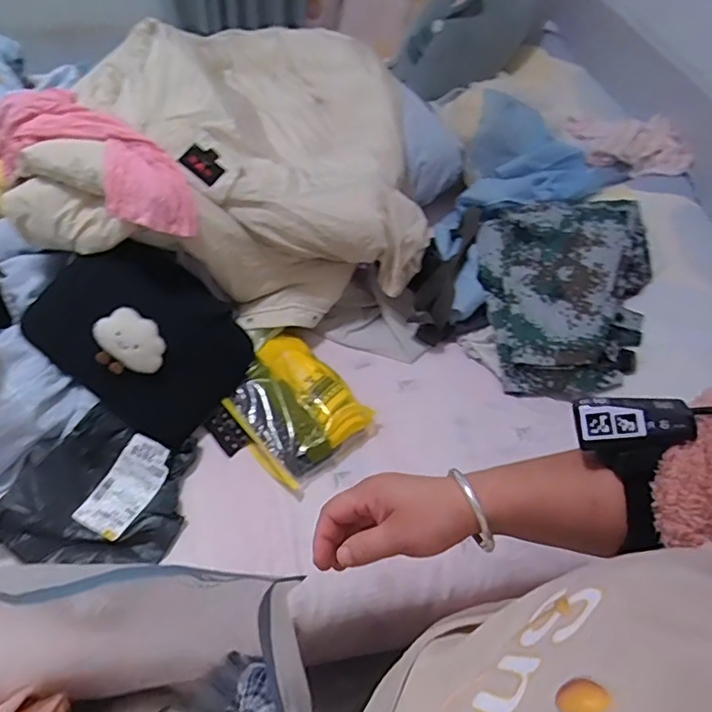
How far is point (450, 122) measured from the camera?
1193 mm

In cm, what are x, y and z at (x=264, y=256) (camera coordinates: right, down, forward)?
(-15.4, -16.8, 91.6)

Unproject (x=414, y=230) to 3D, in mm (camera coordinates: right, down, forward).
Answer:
(104, -225, 986)

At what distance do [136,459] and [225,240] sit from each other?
1.204 feet

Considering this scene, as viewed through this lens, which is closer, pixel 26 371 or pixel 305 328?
pixel 26 371

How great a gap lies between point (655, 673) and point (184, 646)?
2.061 feet

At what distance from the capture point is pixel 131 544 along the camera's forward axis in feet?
2.543

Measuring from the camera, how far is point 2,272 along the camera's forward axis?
856mm

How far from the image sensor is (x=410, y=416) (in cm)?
95.5

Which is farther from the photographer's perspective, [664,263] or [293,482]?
[664,263]

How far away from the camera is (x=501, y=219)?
111.7cm

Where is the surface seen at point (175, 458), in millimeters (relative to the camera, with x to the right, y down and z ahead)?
(-285, 161, 854)

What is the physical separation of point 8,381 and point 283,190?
0.506 meters

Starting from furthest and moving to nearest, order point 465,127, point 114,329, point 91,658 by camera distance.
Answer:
point 465,127 > point 114,329 > point 91,658

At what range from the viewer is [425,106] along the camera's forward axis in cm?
118.1

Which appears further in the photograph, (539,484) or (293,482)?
(293,482)

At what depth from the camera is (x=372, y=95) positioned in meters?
1.046

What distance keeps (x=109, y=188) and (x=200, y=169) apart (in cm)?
14.6

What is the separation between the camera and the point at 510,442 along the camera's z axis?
94.6 centimetres

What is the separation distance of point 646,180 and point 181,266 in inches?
38.07

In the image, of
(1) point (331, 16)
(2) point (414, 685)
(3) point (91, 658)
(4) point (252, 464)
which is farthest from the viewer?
(1) point (331, 16)

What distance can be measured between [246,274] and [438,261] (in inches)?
15.10

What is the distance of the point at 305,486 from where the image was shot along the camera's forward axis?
33.57 inches
